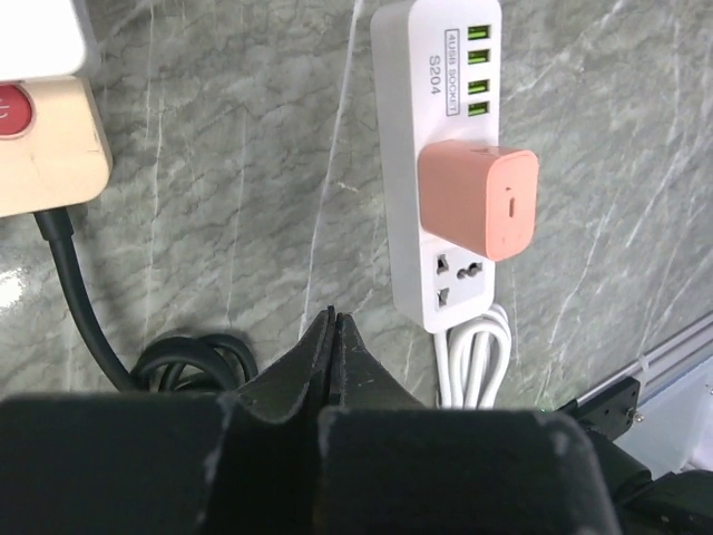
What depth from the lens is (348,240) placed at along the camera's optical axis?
0.742 ft

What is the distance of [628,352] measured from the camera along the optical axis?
16.43 inches

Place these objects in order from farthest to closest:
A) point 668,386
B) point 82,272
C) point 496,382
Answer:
1. point 668,386
2. point 496,382
3. point 82,272

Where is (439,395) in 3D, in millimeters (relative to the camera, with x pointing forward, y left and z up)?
(296, -58, -85)

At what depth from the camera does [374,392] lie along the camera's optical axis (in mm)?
81

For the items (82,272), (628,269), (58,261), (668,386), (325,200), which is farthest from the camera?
(668,386)

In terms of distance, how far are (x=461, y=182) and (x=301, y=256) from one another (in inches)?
3.43

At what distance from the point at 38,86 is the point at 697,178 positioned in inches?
17.76

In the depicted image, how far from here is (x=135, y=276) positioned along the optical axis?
0.184 metres

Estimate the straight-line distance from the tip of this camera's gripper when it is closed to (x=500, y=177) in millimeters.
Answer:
80

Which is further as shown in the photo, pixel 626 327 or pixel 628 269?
pixel 626 327

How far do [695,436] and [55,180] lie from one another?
0.752 m

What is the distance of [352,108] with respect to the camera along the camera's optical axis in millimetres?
202

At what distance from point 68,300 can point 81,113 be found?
68 mm

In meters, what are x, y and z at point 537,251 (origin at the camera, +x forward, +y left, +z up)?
(0.300, -0.126, 0.013)

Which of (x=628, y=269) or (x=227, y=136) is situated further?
(x=628, y=269)

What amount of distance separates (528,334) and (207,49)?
282mm

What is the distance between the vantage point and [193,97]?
6.72 inches

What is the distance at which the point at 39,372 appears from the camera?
0.180 meters

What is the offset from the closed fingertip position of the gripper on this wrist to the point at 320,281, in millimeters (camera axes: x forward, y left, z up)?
(78, 12, 12)

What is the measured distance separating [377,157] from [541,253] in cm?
15.3

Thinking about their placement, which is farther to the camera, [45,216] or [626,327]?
[626,327]

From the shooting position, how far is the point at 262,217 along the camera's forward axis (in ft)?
0.659

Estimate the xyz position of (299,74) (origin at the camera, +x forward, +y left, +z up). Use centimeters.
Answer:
(18.6, 2.4, 8.4)

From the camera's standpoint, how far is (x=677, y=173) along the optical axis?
1.137 feet

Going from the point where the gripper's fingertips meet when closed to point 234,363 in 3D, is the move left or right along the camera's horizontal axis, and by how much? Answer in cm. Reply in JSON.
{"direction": "left", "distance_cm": 5.4}

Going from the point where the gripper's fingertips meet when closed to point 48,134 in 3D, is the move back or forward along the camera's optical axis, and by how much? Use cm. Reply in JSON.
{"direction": "back", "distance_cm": 1.9}
